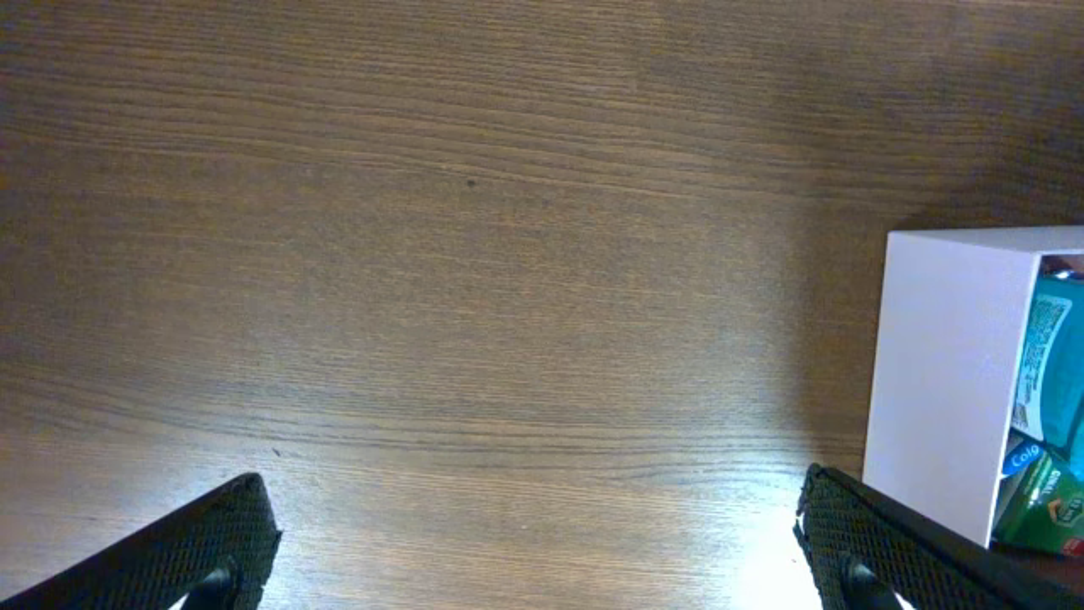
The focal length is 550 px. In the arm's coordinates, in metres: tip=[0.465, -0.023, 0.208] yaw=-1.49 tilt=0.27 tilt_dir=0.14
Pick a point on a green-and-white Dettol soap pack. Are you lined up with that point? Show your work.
Green-and-white Dettol soap pack: at (1047, 409)
Spot straight below the gripper: (549, 294)
Offset right in the picture ≈ 0.194 m
Offset up in the picture ≈ -0.027 m
Picture right, in the arm's axes = (cos(yaw), sin(yaw)) = (cos(-1.49), sin(-1.49)) = (0.081, -0.997)
Picture up, in the arm's axes = (-sin(yaw), cos(yaw)) = (0.997, 0.081)
Move = offset right × picture right + offset up × picture up = 0.194 × (0.081, -0.997) + (-0.027) × (0.997, 0.081) = (-0.011, -0.196) m
Target = tip + move = (0.465, -0.023) + (-0.011, -0.196) = (0.454, -0.219) m
Length of the move = √((-0.011)² + (-0.196)²) = 0.196 m
Lined up (within 0.02 m)? 0.196 ≥ 0.02, so no
